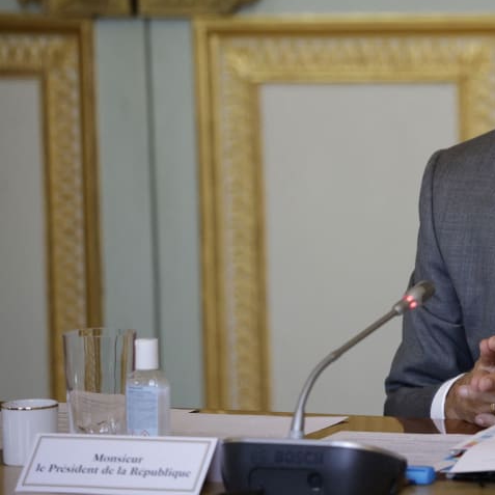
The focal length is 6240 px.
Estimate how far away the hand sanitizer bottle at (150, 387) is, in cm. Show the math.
Opposite edges: (148, 337), (147, 436)
True span ~ 9.2 cm
Span in the image = sqrt((148 - 147)**2 + (436 - 337)**2) = 99 px
Distance = focal length * true span / span in the image = 6240 * 9.2 / 99 = 579.9 cm
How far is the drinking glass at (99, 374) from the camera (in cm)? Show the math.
Opposite edges: (99, 328), (99, 434)
True span ~ 10.0 cm
Span in the image = 434 - 328 = 106 px
Distance = focal length * true span / span in the image = 6240 * 10.0 / 106 = 588.7 cm
